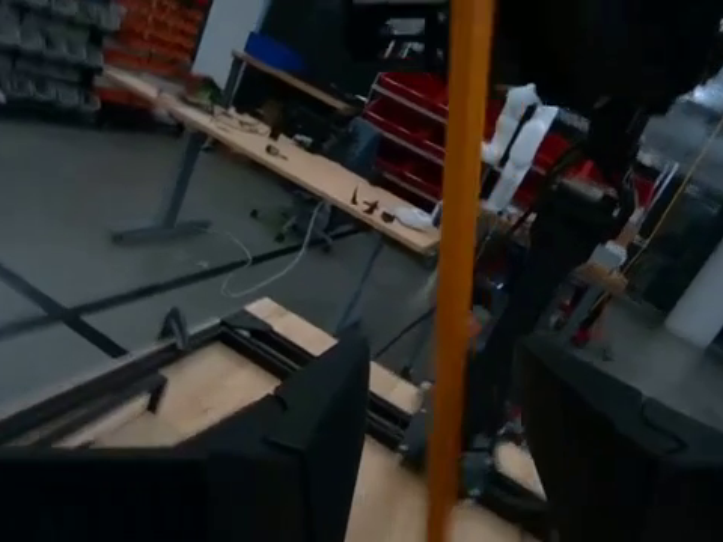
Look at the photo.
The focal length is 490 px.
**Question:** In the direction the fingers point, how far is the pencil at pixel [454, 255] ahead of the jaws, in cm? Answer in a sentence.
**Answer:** Measured along the approach axis, the fingertips are short of the pencil at pixel [454, 255] by 1.4 centimetres.

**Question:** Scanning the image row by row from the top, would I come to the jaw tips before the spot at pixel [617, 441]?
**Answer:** Yes.

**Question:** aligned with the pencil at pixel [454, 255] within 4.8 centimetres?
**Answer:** Yes.

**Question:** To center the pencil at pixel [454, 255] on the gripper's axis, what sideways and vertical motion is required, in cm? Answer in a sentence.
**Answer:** The sideways and vertical offset from the gripper's axis to the pencil at pixel [454, 255] is 0.2 centimetres to the right and 2.0 centimetres up.

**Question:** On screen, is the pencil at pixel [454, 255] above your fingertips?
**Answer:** Yes.

